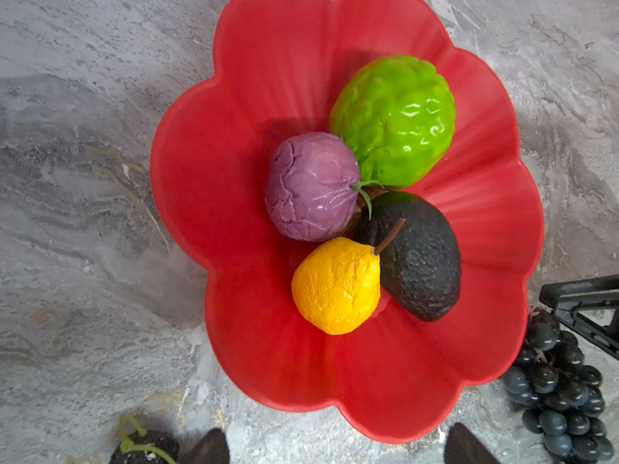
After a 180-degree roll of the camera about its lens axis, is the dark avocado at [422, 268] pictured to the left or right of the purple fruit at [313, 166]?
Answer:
left
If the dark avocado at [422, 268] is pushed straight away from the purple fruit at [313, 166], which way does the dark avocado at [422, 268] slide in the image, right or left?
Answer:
right
